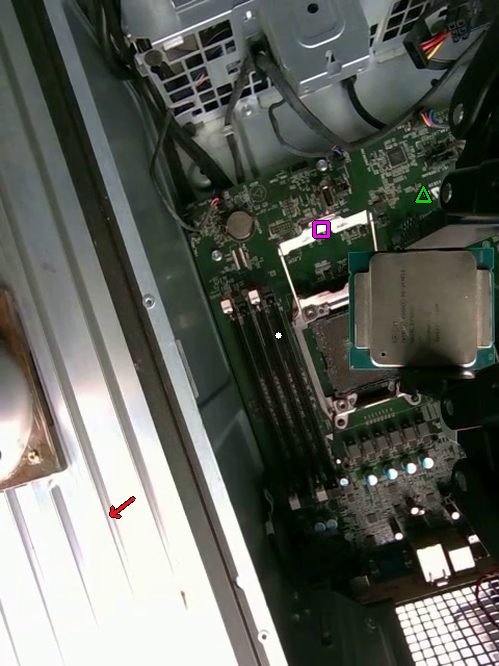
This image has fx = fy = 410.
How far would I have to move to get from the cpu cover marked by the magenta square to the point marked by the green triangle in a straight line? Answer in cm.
The distance is about 7.7 cm.
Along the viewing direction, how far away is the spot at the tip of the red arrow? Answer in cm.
Close to 32.9 cm.
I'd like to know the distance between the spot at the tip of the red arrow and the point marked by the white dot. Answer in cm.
Close to 19.8 cm.
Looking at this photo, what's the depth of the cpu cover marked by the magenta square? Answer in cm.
That's 29.8 cm.
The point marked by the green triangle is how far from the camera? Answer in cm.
It's roughly 29.2 cm from the lens.
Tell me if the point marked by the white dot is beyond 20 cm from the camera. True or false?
True
